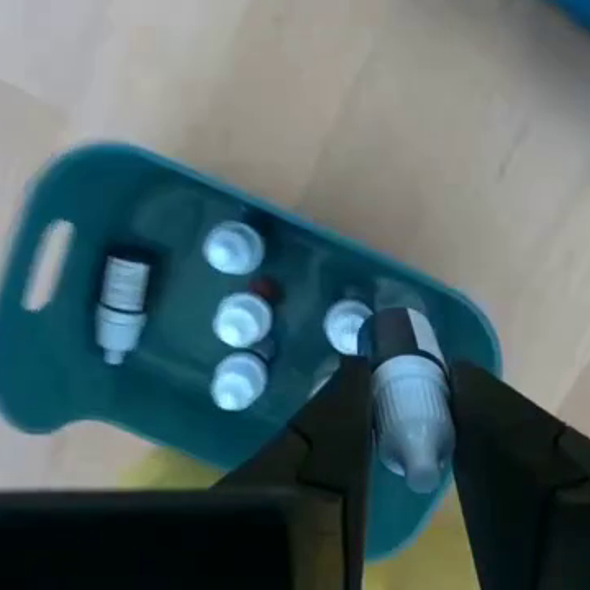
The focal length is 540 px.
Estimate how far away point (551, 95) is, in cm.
20.3
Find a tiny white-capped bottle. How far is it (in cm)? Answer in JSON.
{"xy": [240, 320], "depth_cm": 18.1}
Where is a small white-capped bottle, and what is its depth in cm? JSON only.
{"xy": [231, 246], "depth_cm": 17.5}
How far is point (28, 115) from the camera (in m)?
0.21
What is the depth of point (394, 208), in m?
0.21
